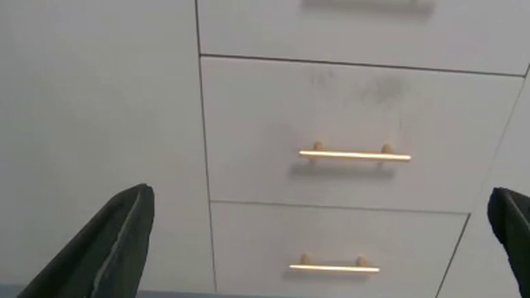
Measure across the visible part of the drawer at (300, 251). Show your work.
Actual size ≈ 41.3 cm
Edge pixels: (215, 247), (449, 259)
Size in the image = √((449 − 215)² + (259 − 247)²) = 234 px
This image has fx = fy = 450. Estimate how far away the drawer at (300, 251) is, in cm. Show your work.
Distance from the camera = focal length × actual size ÷ size in the image = 450 × 41.3 ÷ 234 = 79.4 cm
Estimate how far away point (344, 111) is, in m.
0.60
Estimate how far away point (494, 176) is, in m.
0.68
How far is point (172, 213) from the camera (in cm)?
71.6
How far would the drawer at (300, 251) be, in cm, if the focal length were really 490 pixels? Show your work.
Distance from the camera = focal length × actual size ÷ size in the image = 490 × 41.3 ÷ 234 = 86.5 cm
